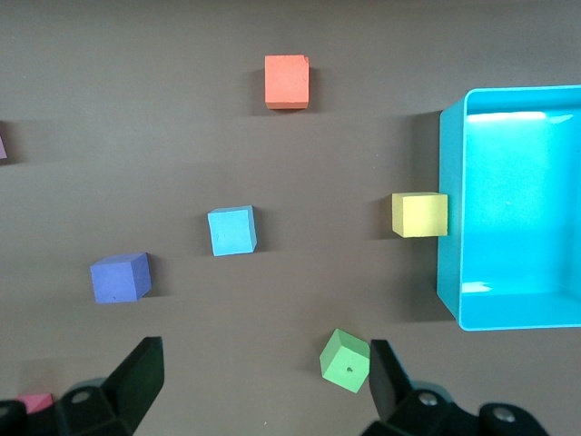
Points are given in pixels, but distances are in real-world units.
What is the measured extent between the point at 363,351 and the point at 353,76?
16.60 inches

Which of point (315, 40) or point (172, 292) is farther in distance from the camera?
point (172, 292)

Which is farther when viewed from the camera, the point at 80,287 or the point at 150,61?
the point at 80,287

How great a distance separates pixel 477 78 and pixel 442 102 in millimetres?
61

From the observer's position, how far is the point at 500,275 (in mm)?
569

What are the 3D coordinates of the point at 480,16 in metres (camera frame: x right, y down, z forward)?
(0.278, -0.299, 0.514)

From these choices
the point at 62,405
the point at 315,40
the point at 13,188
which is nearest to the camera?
the point at 62,405

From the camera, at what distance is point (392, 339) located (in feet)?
1.93

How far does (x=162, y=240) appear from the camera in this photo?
564 millimetres

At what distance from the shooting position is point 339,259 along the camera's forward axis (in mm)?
568

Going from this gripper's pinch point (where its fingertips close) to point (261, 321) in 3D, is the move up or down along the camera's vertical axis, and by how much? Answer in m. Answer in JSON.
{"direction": "down", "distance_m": 0.109}

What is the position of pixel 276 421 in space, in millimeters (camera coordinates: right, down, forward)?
(-29, 353, 611)

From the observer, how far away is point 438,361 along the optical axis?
593 millimetres

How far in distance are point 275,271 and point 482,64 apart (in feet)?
1.47

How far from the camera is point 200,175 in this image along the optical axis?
54.9cm

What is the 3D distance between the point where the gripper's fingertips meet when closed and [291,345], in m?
0.45

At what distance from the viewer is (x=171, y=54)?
0.52m

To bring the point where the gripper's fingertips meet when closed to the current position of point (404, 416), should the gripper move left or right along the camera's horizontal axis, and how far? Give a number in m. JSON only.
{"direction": "right", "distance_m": 0.042}

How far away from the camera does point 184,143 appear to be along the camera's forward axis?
21.32 inches

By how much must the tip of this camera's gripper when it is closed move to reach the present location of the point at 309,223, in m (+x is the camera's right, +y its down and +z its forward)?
(0.037, -0.053, 0.397)

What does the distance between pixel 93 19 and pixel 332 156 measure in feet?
1.34

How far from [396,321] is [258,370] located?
24.8 cm

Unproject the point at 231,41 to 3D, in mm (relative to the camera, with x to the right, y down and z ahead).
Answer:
(-92, -265, 519)

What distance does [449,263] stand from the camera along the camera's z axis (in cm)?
50.9

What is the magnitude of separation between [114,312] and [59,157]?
0.27 m

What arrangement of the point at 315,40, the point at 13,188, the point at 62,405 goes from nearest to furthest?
the point at 62,405
the point at 315,40
the point at 13,188
